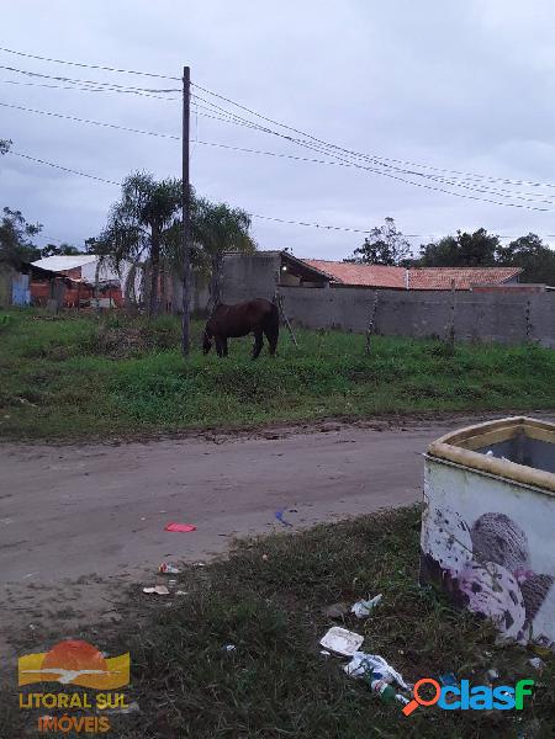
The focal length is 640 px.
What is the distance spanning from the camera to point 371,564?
4.45 m

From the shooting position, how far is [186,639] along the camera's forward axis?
338cm

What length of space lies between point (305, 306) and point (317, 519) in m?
18.2

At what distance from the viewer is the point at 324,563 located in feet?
14.5

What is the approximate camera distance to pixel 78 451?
840 cm

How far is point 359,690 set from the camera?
311 centimetres

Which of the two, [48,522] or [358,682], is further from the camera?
[48,522]

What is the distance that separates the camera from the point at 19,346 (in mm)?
15461

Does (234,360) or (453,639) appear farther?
(234,360)

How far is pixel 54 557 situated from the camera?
475 centimetres

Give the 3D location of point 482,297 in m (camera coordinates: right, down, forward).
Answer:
(6.15, -2.16, 19.09)

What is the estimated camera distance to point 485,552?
363cm

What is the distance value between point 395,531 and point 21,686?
2.99 metres

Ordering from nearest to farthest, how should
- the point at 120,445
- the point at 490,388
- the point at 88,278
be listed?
1. the point at 120,445
2. the point at 490,388
3. the point at 88,278

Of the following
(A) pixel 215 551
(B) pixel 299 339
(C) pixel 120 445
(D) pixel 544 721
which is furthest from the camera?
(B) pixel 299 339

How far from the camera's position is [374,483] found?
276 inches

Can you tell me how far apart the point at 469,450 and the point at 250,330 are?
36.3 feet

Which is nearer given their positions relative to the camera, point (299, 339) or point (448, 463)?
point (448, 463)

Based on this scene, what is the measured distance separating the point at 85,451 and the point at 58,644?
5186 millimetres

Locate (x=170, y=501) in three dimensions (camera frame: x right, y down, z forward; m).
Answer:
(-1.03, 1.28, 6.18)

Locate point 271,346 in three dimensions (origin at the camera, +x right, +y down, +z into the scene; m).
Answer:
(-0.13, -0.53, 14.73)

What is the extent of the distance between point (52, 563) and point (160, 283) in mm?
19092

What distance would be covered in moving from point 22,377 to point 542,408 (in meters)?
10.1
